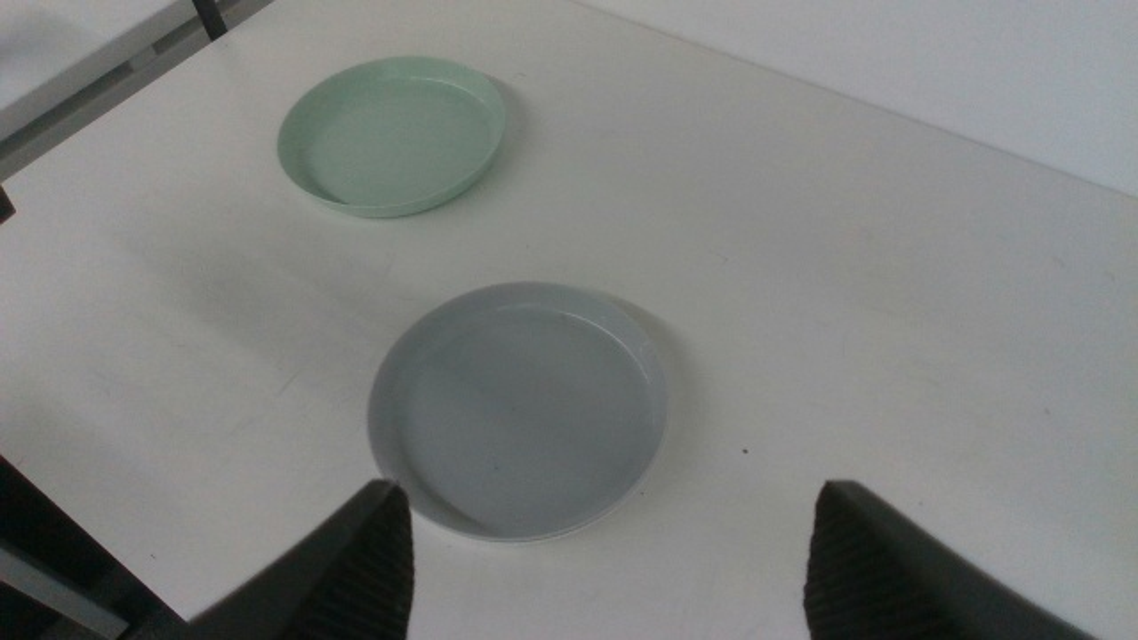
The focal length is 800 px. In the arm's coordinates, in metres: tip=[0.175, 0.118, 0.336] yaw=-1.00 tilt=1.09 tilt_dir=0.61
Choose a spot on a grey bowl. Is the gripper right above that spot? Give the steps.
Grey bowl: at (520, 408)
Spot straight below the gripper: below the image
Gap right in the image: about -0.062 m
Gap up in the image: about 0.243 m
Image right, in the arm's axes = (cos(yaw), sin(yaw)) = (cos(-1.00), sin(-1.00)) = (0.540, -0.841)
Image up, in the arm's axes = (-sin(yaw), cos(yaw)) = (0.841, 0.540)
Move = gap right * image right + gap up * image up = -0.062 * (0.540, -0.841) + 0.243 * (0.841, 0.540) = (0.171, 0.183) m
New position = tip + move = (0.175, 0.118) + (0.171, 0.183) = (0.346, 0.301) m
Distance to move = sqrt(0.171^2 + 0.183^2) = 0.250 m
Lined up (within 0.02 m)? 0.250 >= 0.02, so no
